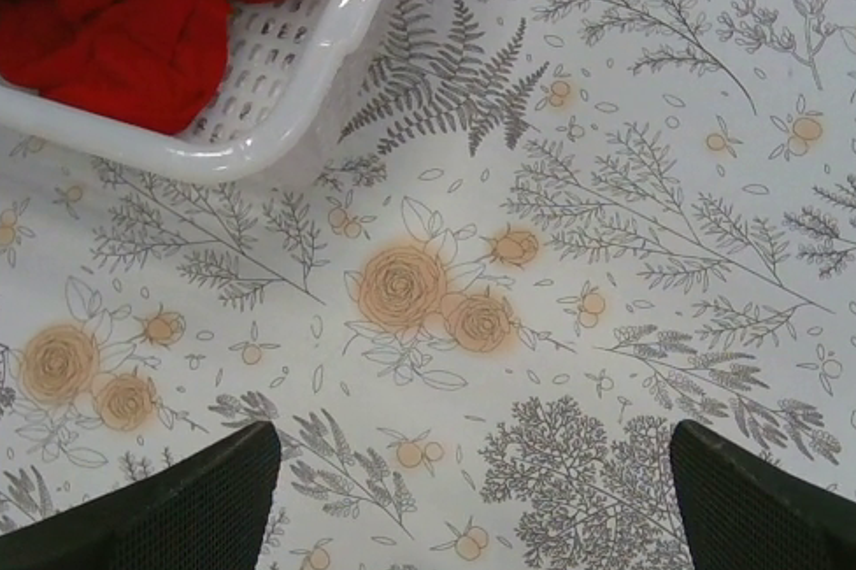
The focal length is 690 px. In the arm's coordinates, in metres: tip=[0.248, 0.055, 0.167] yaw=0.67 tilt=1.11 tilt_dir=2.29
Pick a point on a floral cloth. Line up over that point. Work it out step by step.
Floral cloth: at (660, 174)
Spot straight below the gripper: (509, 474)
Offset right in the image ≈ 0.072 m
Offset up in the image ≈ 0.137 m
Image right, in the arm's axes = (cos(yaw), sin(yaw)) = (cos(0.67), sin(0.67)) = (0.784, 0.621)
Image up, in the arm's axes = (-sin(yaw), cos(yaw)) = (-0.621, 0.784)
Move = offset right * image right + offset up * image up = 0.072 * (0.784, 0.621) + 0.137 * (-0.621, 0.784) = (-0.029, 0.152) m
New position = tip + move = (0.248, 0.055) + (-0.029, 0.152) = (0.219, 0.207) m
Distance to move = sqrt((-0.029)^2 + 0.152^2) = 0.155 m
Lined up before moving (within 0.02 m)? 0.155 >= 0.02, so no
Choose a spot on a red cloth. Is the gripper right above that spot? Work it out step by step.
Red cloth: at (121, 42)
Spot straight below the gripper: (509, 474)
Offset right in the image ≈ -0.175 m
Offset up in the image ≈ 0.193 m
Image right, in the arm's axes = (cos(yaw), sin(yaw)) = (cos(0.67), sin(0.67)) = (0.784, 0.621)
Image up, in the arm's axes = (-sin(yaw), cos(yaw)) = (-0.621, 0.784)
Move = offset right * image right + offset up * image up = -0.175 * (0.784, 0.621) + 0.193 * (-0.621, 0.784) = (-0.257, 0.043) m
New position = tip + move = (0.248, 0.055) + (-0.257, 0.043) = (-0.009, 0.098) m
Distance to move = sqrt((-0.257)^2 + 0.043^2) = 0.261 m
Lined up (within 0.02 m)? 0.261 >= 0.02, so no
